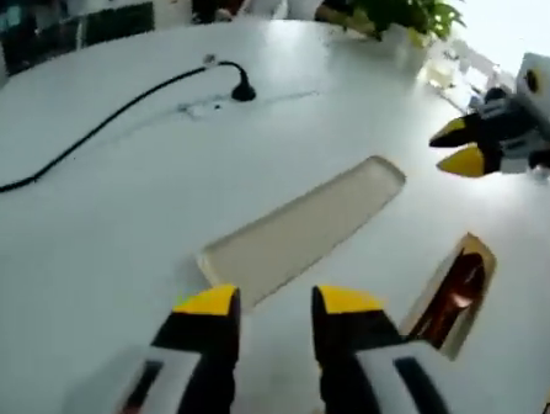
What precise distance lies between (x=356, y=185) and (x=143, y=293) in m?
0.221

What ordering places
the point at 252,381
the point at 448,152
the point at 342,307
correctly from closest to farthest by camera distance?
the point at 342,307
the point at 252,381
the point at 448,152

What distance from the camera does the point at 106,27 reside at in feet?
7.333

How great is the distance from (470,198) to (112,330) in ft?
1.335

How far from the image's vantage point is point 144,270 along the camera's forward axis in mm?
171

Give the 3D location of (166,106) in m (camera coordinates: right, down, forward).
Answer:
(-0.152, -0.135, 0.315)

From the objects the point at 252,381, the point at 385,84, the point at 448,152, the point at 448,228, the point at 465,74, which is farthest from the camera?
the point at 465,74

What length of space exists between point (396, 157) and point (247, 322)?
0.881 feet

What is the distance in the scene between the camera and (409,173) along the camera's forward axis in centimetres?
28.7

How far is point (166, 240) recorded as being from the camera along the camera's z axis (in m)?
0.191

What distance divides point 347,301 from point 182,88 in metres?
0.384

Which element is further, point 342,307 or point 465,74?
point 465,74

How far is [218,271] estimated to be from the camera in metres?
0.182

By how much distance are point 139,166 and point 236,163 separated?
102 millimetres

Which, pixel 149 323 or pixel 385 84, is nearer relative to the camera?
pixel 149 323

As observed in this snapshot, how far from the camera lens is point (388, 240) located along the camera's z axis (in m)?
0.218

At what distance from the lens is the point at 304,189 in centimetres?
24.8

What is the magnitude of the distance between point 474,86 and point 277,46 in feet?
2.825

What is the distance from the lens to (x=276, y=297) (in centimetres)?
17.5

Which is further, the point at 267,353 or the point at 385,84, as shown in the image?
the point at 385,84

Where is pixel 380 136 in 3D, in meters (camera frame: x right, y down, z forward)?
(0.151, -0.097, 0.334)

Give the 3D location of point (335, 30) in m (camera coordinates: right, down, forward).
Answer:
(0.258, -0.738, 0.881)

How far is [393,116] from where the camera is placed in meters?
0.386
